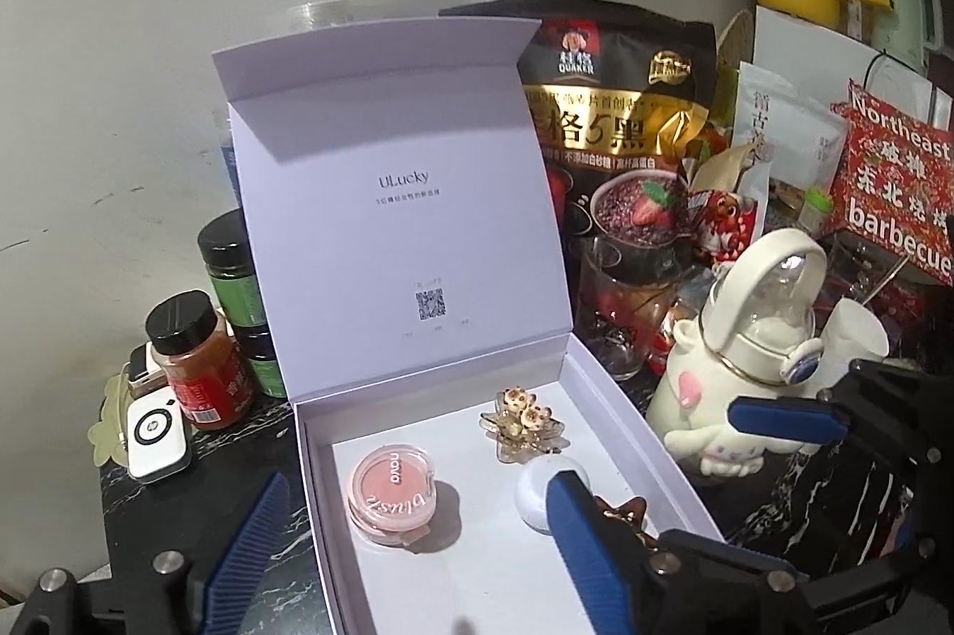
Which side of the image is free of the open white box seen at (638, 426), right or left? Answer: Left
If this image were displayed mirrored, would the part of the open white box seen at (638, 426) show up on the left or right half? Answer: Left
